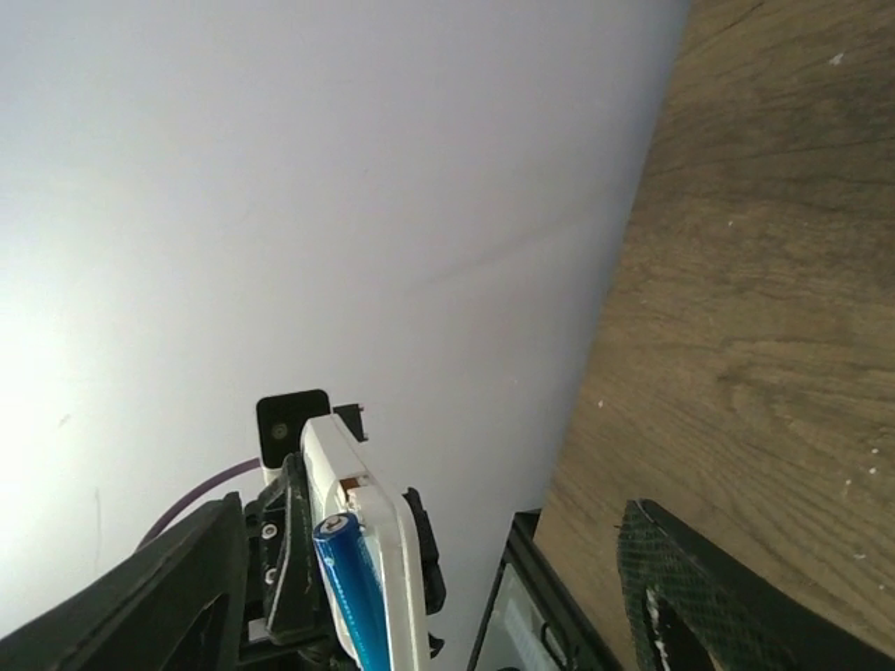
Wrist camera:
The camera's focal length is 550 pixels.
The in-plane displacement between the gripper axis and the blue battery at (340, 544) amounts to 2.4 centimeters to the left and 1.9 centimeters down.
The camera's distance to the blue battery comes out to 11.7 centimeters.
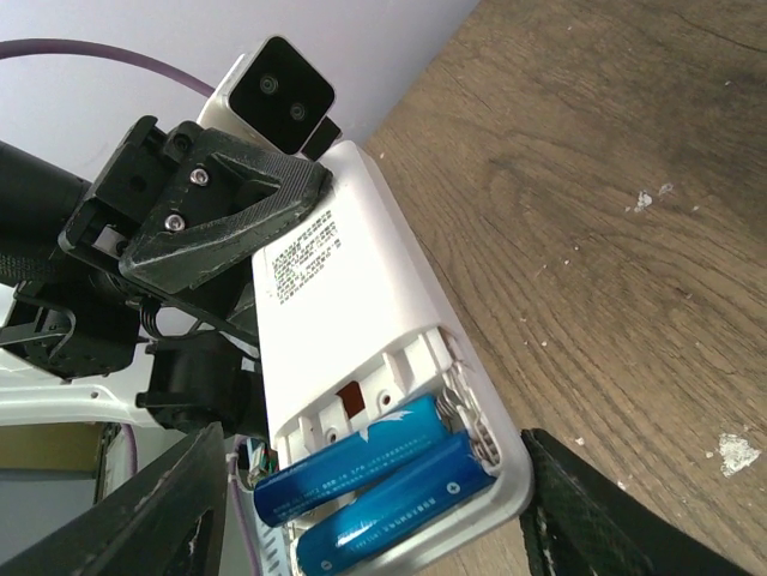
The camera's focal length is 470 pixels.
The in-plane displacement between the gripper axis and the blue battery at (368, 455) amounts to 0.4 centimeters to the left and 0.3 centimeters up.
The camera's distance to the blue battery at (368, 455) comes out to 9.1 centimeters.
